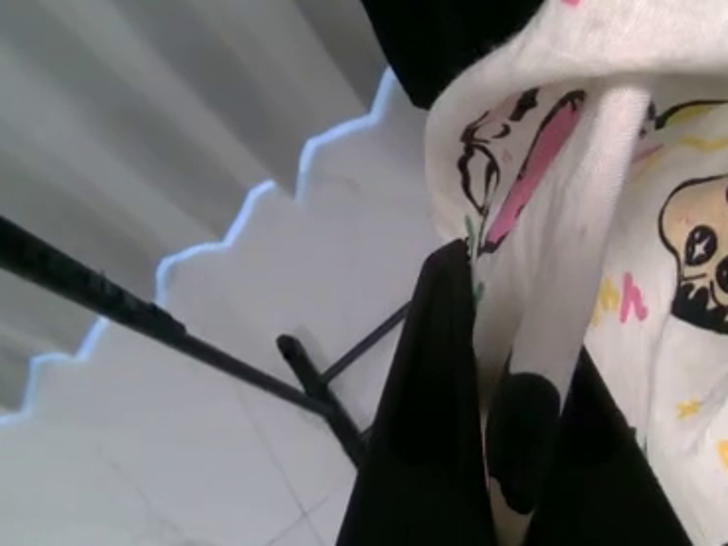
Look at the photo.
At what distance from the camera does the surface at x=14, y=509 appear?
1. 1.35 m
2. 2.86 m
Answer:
1
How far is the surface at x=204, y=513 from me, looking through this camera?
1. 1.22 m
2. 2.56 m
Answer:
1
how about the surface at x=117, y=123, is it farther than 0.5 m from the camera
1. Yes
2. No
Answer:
1
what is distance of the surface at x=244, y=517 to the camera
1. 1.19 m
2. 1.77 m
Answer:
1
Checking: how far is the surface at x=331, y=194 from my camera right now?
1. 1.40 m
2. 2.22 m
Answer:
1
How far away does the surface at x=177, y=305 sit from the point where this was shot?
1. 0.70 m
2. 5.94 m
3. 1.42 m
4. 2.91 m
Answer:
3
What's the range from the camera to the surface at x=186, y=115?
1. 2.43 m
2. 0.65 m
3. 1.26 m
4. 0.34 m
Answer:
3
